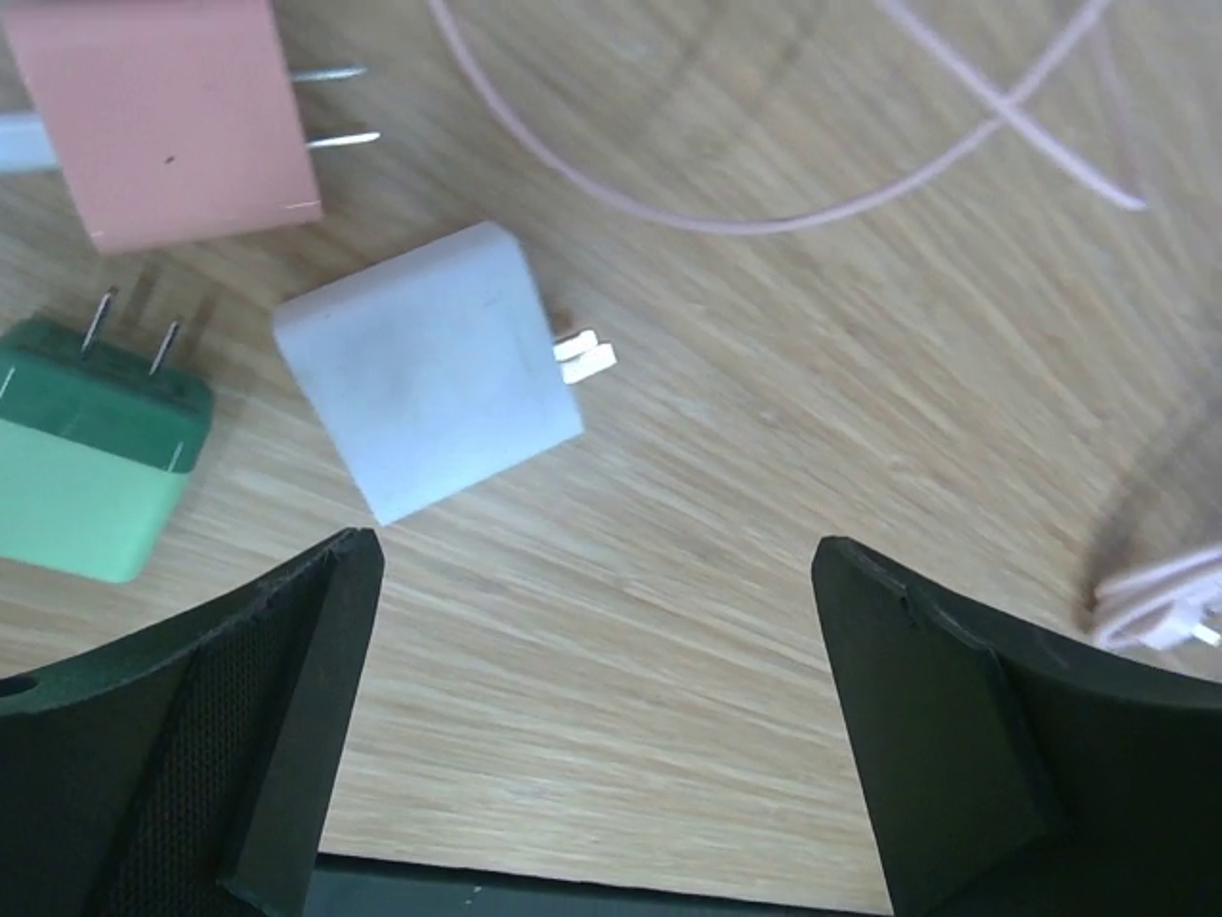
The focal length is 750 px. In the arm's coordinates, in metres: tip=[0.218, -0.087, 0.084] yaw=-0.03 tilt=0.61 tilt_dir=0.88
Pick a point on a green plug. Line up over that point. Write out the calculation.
Green plug: pixel (104, 428)
Going straight down, the gripper lands at: (526, 468)
Offset right in the image ≈ -0.087 m
Offset up in the image ≈ 0.021 m
Image right, in the arm's axes = (cos(yaw), sin(yaw)) = (cos(-0.03), sin(-0.03)) = (1.000, -0.030)
Image up, in the arm's axes = (-sin(yaw), cos(yaw)) = (0.030, 1.000)
Move = offset right * image right + offset up * image up = -0.087 * (1.000, -0.030) + 0.021 * (0.030, 1.000) = (-0.086, 0.024) m
Goal = tip + move = (0.218, -0.087) + (-0.086, 0.024) = (0.132, -0.063) m
Length of the move = sqrt((-0.086)^2 + 0.024^2) = 0.089 m
Lined up before the move (within 0.02 m)? 0.089 >= 0.02, so no
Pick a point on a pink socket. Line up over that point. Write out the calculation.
Pink socket: pixel (163, 96)
Going straight down, the gripper lands at: (526, 468)
Offset right in the image ≈ -0.064 m
Offset up in the image ≈ 0.083 m
Image right, in the arm's axes = (cos(yaw), sin(yaw)) = (cos(-0.03), sin(-0.03)) = (1.000, -0.030)
Image up, in the arm's axes = (-sin(yaw), cos(yaw)) = (0.030, 1.000)
Move = offset right * image right + offset up * image up = -0.064 * (1.000, -0.030) + 0.083 * (0.030, 1.000) = (-0.062, 0.085) m
Goal = tip + move = (0.218, -0.087) + (-0.062, 0.085) = (0.156, -0.002) m
Length of the move = sqrt((-0.062)^2 + 0.085^2) = 0.105 m
Lined up before the move (within 0.02 m)? 0.105 >= 0.02, so no
